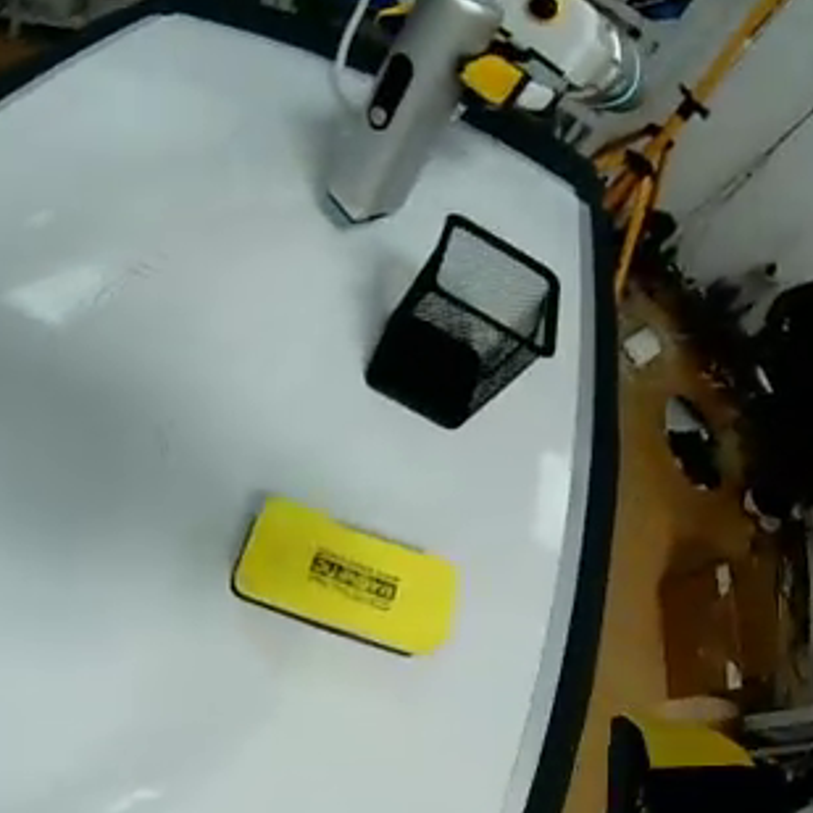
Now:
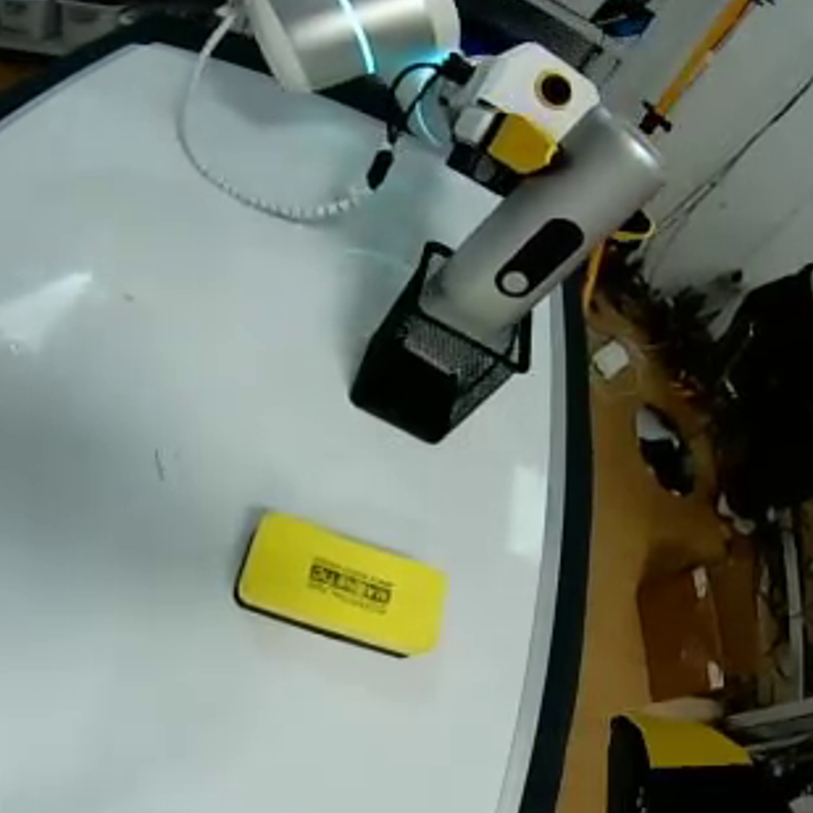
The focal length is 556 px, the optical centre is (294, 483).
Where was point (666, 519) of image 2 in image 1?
[692, 513]
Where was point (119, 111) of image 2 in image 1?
[141, 83]
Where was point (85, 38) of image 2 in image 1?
[110, 10]
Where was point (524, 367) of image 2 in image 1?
[550, 350]
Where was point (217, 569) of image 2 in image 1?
[218, 559]
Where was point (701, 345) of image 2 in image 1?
[733, 338]
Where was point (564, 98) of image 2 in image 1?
moved
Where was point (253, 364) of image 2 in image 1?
[270, 342]
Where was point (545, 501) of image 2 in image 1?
[567, 493]
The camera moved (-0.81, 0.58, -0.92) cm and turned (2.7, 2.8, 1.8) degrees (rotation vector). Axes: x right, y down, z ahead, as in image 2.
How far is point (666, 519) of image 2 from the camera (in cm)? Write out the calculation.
Same point in image 1: (692, 513)
Lens distortion: too large to triangulate
Depth by eye ≈ 159.4 cm
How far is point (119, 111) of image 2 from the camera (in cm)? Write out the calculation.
Same point in image 1: (141, 83)
Lens distortion: too large to triangulate
Depth by eye ≈ 44.5 cm
